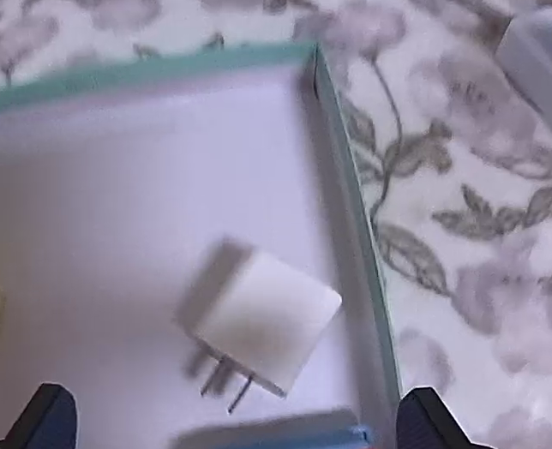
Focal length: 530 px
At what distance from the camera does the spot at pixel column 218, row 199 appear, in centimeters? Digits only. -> 24.2
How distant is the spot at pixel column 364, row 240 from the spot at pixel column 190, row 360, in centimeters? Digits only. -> 8.6
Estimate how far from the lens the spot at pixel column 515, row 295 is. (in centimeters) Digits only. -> 22.3
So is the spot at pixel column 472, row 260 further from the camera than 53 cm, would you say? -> no
